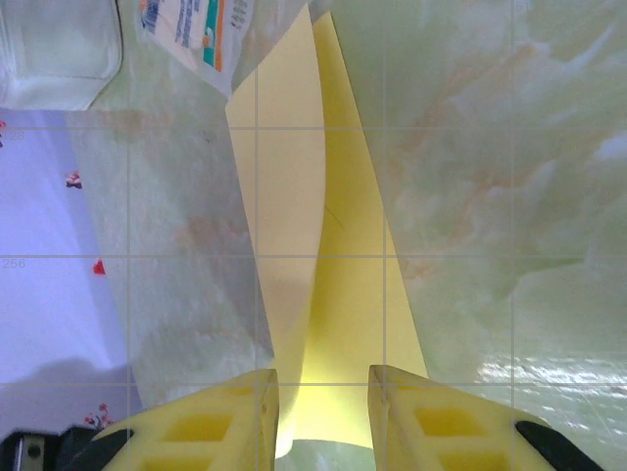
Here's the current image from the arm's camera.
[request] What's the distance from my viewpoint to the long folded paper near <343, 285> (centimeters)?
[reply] The depth is 18.2 cm.
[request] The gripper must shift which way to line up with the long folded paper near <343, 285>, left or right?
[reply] Looks like right.
